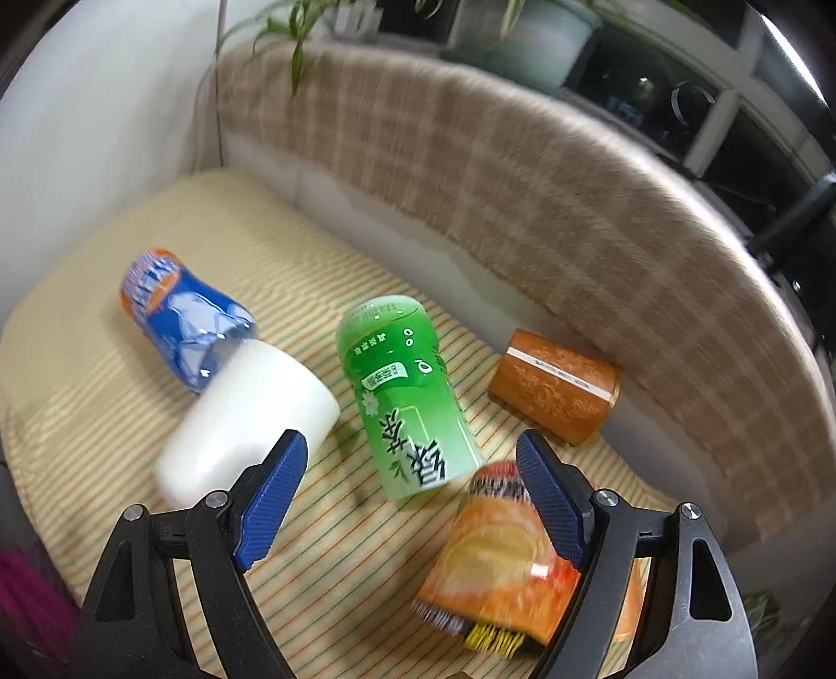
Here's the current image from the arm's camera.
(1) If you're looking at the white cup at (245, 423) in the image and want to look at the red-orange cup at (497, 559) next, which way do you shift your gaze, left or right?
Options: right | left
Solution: right
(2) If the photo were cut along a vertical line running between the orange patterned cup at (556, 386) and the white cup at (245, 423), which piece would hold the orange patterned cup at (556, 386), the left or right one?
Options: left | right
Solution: right
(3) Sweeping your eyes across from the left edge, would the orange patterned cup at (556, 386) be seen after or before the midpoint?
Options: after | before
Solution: after
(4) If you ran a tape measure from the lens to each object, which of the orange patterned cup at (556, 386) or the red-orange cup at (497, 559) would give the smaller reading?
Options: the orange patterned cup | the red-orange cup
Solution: the red-orange cup
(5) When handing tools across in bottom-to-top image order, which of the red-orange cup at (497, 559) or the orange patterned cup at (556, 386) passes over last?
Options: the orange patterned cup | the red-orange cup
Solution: the orange patterned cup
